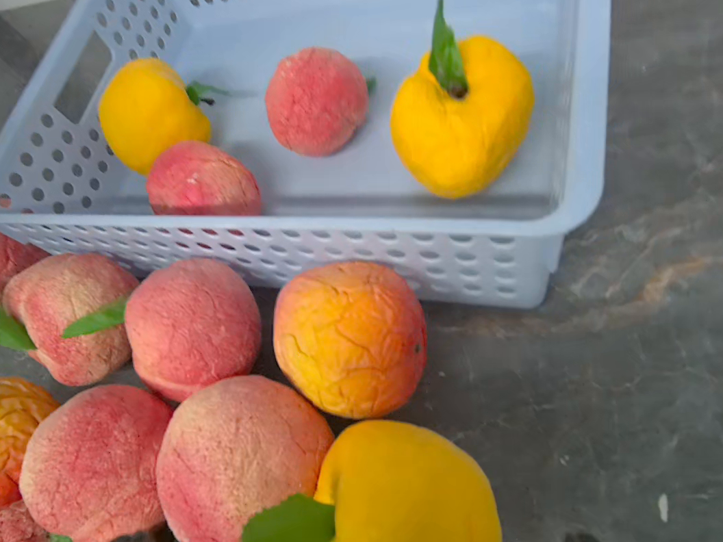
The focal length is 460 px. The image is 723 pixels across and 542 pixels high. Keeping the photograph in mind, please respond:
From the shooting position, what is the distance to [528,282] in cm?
19.7

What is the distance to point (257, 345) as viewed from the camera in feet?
0.754

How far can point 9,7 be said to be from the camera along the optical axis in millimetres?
647

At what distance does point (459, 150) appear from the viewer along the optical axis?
0.703 ft

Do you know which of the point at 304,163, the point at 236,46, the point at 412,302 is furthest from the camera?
the point at 236,46

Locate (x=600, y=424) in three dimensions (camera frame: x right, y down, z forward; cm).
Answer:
(10.1, 6.1, 19.4)

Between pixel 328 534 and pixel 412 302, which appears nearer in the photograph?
pixel 328 534

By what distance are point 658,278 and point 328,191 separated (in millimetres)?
182

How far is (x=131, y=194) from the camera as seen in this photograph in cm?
35.4

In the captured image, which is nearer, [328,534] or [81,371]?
[328,534]

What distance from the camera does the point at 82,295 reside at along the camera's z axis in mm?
242

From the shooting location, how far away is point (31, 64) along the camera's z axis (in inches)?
20.26

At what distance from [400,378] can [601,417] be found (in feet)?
0.291

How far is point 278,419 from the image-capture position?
180 millimetres

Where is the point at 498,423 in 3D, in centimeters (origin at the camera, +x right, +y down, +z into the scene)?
(6.2, 6.5, 20.6)

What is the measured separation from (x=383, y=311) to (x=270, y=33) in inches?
11.56

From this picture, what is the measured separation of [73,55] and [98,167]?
0.229 ft

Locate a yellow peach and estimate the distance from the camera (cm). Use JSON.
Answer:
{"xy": [412, 527], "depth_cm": 14.0}
